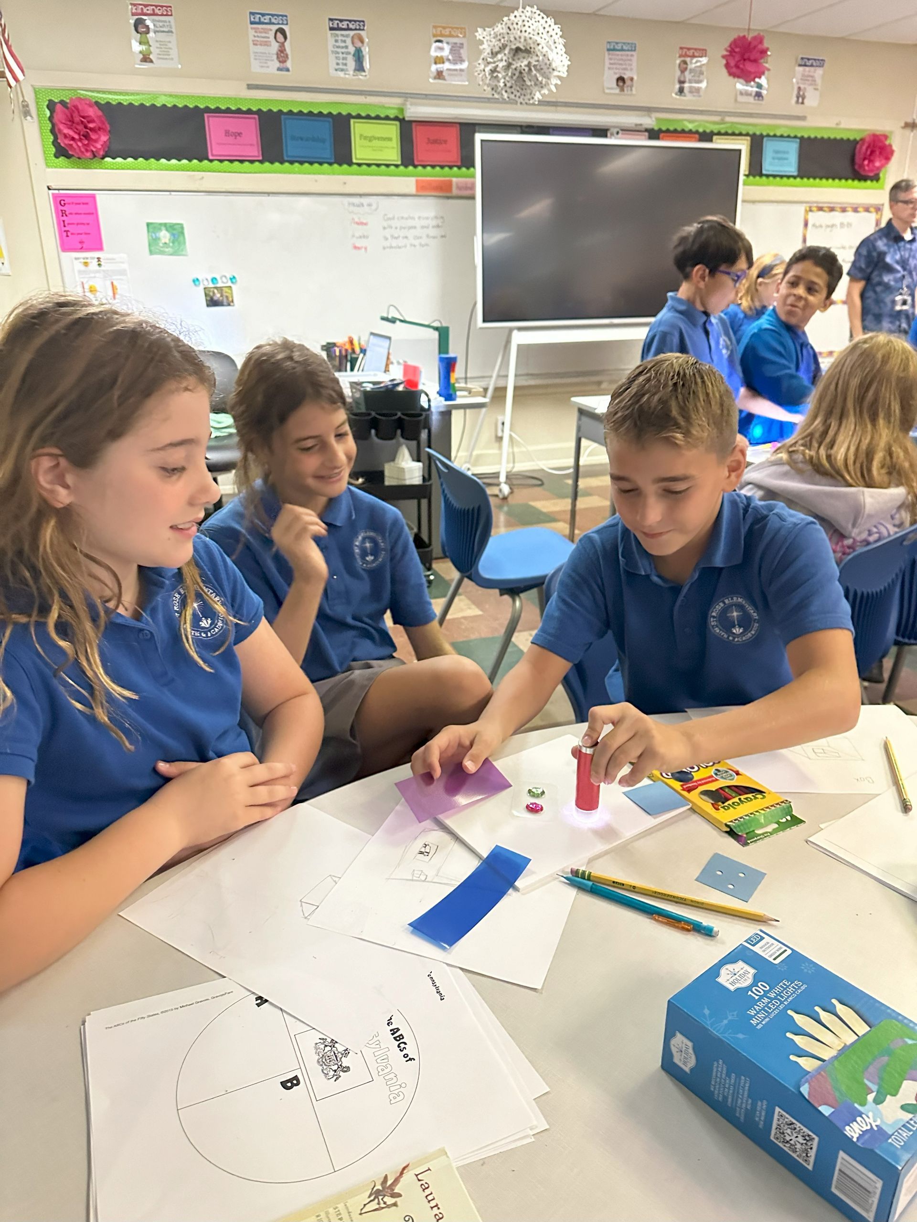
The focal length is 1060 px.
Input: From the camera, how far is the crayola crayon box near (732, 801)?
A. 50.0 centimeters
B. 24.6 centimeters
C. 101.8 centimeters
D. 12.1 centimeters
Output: C
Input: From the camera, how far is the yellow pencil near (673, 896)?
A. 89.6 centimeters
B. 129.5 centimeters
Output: A
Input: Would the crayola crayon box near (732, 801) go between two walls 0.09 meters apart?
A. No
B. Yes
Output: B
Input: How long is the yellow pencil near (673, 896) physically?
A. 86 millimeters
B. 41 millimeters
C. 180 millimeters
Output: C
